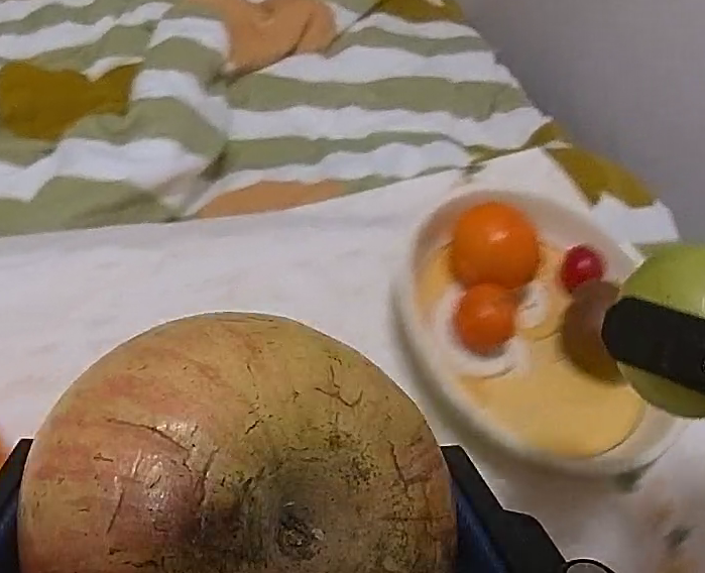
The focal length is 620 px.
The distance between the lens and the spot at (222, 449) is 0.07 m.
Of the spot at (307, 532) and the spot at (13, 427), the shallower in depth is the spot at (307, 532).
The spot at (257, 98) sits 0.78 m from the camera.
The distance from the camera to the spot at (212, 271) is 0.34 m.
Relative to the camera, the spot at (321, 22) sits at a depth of 0.89 m.
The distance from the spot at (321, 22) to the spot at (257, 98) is 0.21 m.
